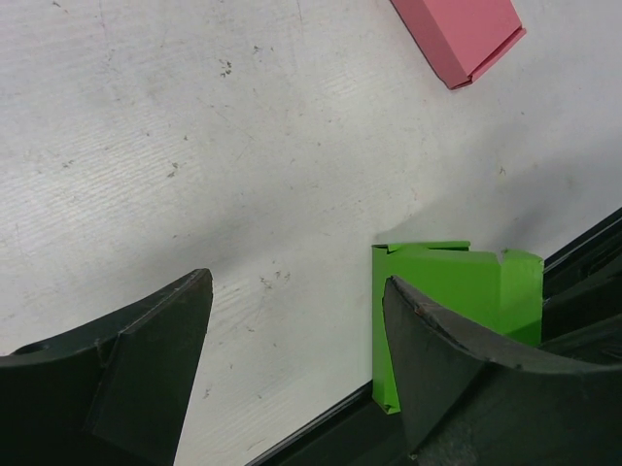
Query: On which side of the green paper box at pixel (491, 291) does the gripper appear in the picture, right or left?
Result: Left.
Query: Is the smooth pink box at pixel (463, 36) at a distance of at most 110 millimetres from the gripper's fingertips, in a straight line? Yes or no?
Result: No.
Query: From the green paper box at pixel (491, 291), is the smooth pink box at pixel (463, 36) down or up in the frame?
Result: Up.
